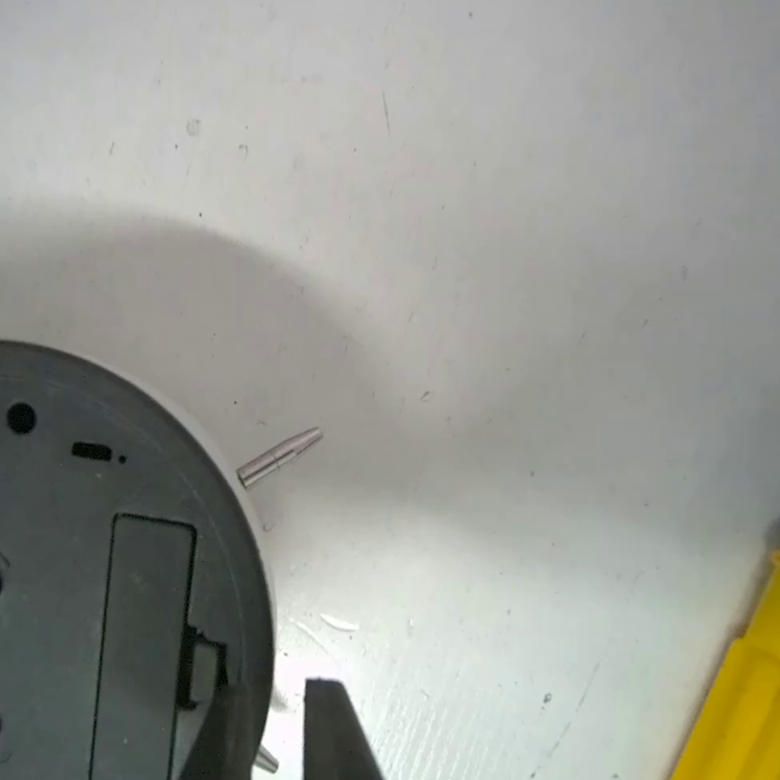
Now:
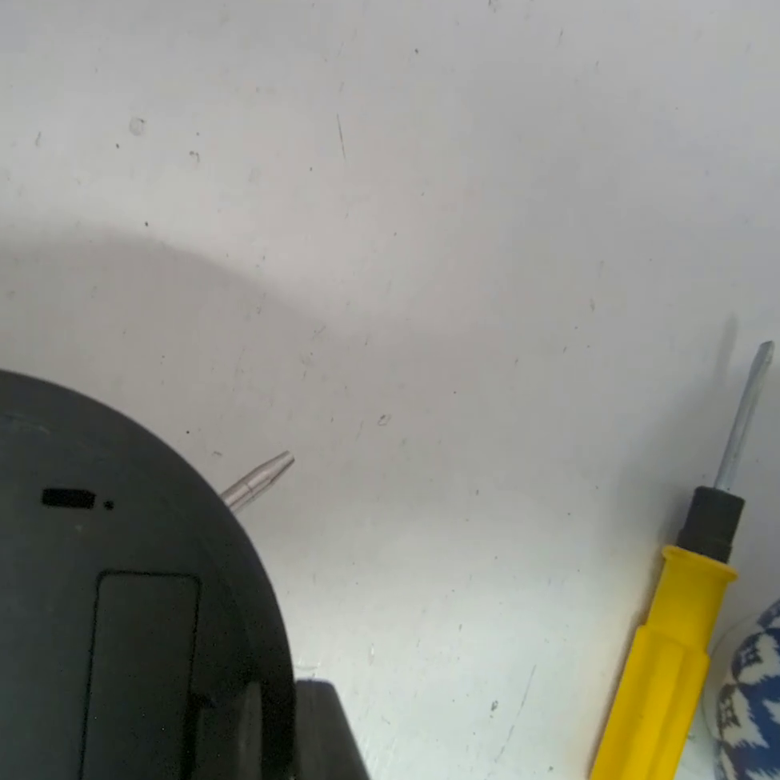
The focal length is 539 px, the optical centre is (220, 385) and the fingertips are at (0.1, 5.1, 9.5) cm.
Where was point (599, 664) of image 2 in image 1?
[681, 673]
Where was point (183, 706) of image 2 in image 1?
[180, 631]
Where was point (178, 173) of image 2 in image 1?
[228, 166]
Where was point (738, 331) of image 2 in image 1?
out of view
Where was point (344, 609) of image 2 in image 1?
[381, 578]
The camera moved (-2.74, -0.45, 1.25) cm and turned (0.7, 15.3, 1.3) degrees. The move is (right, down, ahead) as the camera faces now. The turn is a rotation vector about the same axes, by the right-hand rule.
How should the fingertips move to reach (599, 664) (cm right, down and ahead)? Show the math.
Match in image 1: (681, 673)
Lens distortion: small
With the camera's turn undone = (681, 673) rotated by (-0.7, -15.3, -1.3) degrees = (481, 627)
Parallax in x = 481 - 599 = -118 px
Pixels from centre = 481 - 220 = 261 px
Depth = (focal length * move right - pixels from centre * move ahead) / parallax = (539 * (-2.74) - 261 * 1.25) / (-118) = (-1476.86 - 326.25) / (-118) = -1803.11 / (-118) = 15.3 cm
Right of the camera ≈ 10.8 cm
Down from the camera ≈ 7.4 cm
From the fingertips = (right, down, depth) - fingertips = (10.8, 7.4, 15.3) - (0.1, 5.1, 9.5) = (10.7, 2.3, 5.8) cm
Would the fingertips close on that exact spot? no
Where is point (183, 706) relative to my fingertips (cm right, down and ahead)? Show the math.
Match in image 1: (180, 631)
Lens distortion: small
With the camera's turn undone = (180, 631) rotated by (-0.7, -15.3, -1.3) degrees = (34, 656)
Parallax in x = 34 - 183 = -149 px
Pixels from centre = 34 - 220 = -186 px
Depth = (focal length * move right - pixels from centre * move ahead) / parallax = (539 * (-2.74) - (-186) * 1.25) / (-149) = (-1476.86 - (-232.5)) / (-149) = -1244.36 / (-149) = 8.4 cm
Right of the camera ≈ -0.6 cm
Down from the camera ≈ 4.7 cm
From the fingertips = (right, down, depth) - fingertips = (-0.6, 4.7, 8.4) - (0.1, 5.1, 9.5) = (-0.7, -0.4, -1.1) cm
Would the fingertips close on that exact spot? yes
